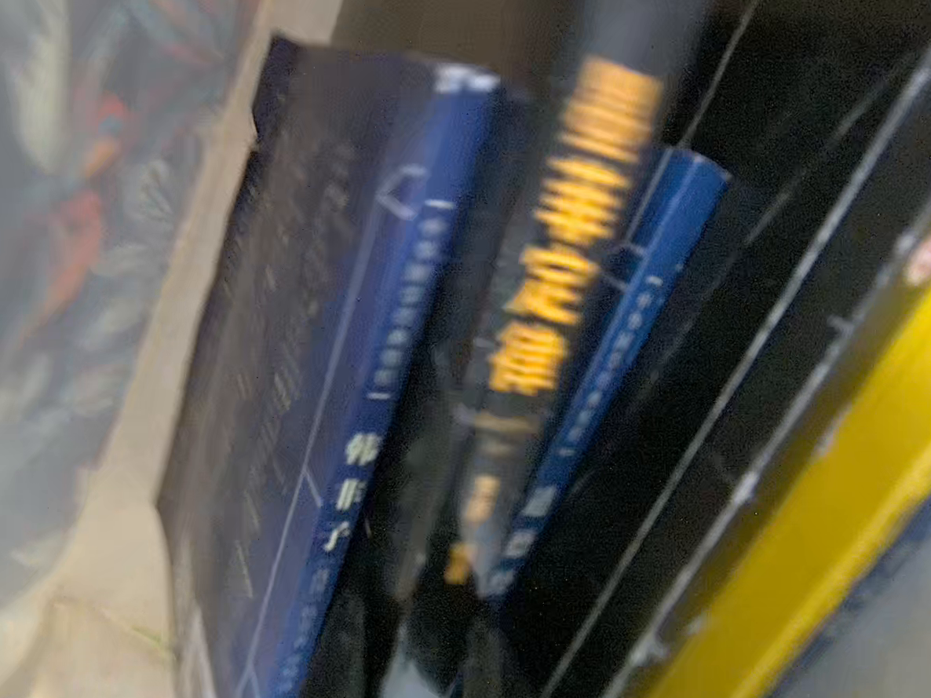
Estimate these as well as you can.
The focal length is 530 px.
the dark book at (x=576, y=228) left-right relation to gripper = right
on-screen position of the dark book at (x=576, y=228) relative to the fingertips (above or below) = above
